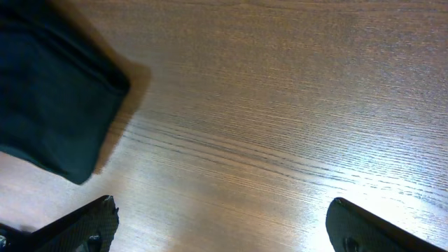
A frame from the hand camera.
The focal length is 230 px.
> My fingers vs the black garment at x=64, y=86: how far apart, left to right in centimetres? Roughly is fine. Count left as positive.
22
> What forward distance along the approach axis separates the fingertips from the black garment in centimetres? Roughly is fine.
23
